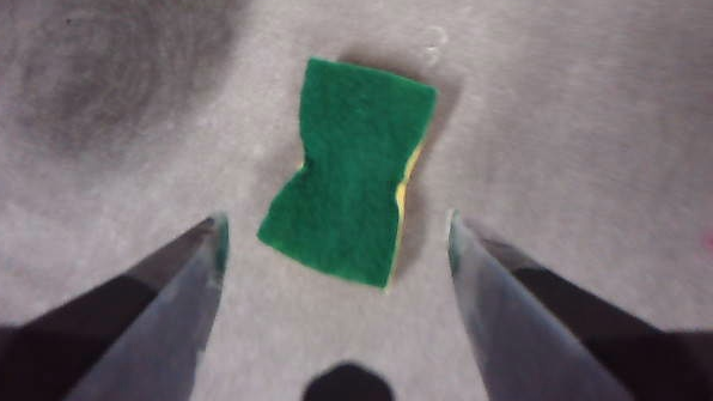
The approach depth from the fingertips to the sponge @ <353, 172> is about 0.123 meters.
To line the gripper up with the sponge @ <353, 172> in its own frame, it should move 0.007 meters right and 0.047 meters down.
